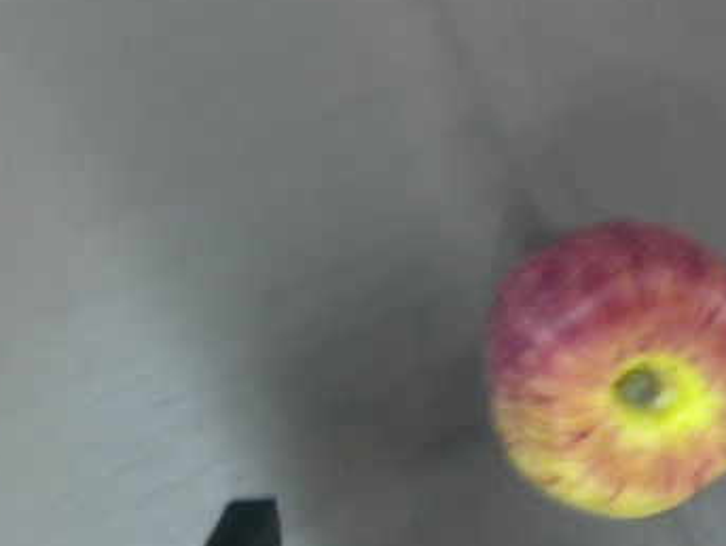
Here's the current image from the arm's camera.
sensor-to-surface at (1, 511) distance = 11.6 inches
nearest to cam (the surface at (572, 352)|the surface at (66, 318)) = The surface at (572, 352)
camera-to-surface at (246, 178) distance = 10.4 inches
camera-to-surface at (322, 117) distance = 10.1 inches
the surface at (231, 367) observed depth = 10.9 inches
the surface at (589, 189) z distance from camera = 10.0 inches
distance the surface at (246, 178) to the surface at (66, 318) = 2.5 inches
